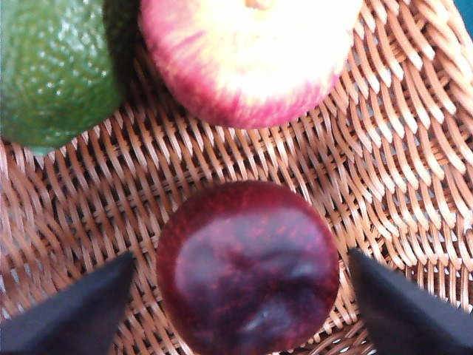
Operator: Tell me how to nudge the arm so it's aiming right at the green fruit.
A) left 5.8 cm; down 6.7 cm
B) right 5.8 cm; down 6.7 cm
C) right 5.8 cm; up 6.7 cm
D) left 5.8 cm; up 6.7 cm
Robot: D
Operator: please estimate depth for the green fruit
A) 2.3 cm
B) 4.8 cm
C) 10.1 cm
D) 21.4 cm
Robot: C
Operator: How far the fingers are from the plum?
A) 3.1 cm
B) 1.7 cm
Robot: A
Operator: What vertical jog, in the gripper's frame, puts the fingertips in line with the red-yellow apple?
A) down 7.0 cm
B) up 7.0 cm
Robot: B
